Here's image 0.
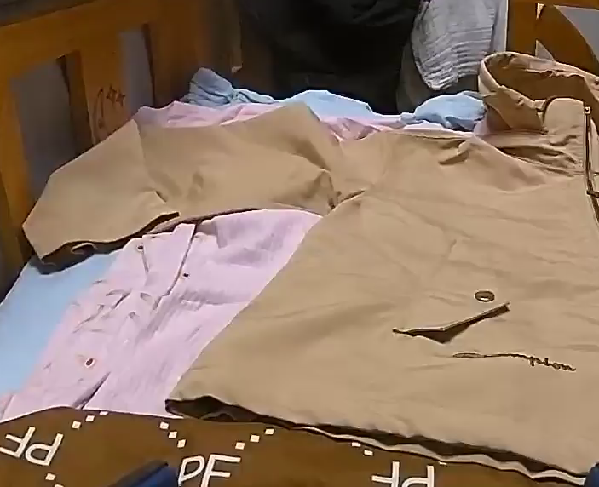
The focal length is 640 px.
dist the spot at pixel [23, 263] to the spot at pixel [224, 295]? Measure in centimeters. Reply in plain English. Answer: Roughly 25.1 centimeters.
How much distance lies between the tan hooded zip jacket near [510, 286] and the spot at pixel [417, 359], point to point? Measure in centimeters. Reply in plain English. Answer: Straight line: 15.6 centimeters.
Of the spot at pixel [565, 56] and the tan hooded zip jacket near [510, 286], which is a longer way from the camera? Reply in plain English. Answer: The spot at pixel [565, 56] is the farther one.
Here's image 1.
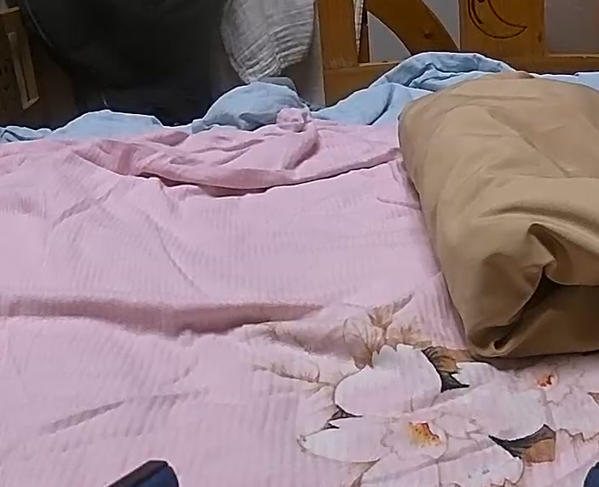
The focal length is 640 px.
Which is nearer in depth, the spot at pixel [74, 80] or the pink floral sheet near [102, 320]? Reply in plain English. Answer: The pink floral sheet near [102, 320] sits closer.
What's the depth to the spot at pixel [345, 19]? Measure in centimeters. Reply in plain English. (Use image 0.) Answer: Around 119.9 centimeters.
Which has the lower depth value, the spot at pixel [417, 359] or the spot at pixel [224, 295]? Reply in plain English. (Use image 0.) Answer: The spot at pixel [417, 359], I think.
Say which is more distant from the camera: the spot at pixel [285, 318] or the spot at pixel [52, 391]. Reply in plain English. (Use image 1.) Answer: Probably the spot at pixel [285, 318].
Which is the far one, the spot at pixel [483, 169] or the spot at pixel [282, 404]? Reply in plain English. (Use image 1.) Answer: That's the spot at pixel [483, 169].
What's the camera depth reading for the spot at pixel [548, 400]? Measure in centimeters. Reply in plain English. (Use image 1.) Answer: Looks like 28.3 centimeters.
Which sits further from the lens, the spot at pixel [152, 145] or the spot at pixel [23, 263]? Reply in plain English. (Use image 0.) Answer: It would be the spot at pixel [152, 145].
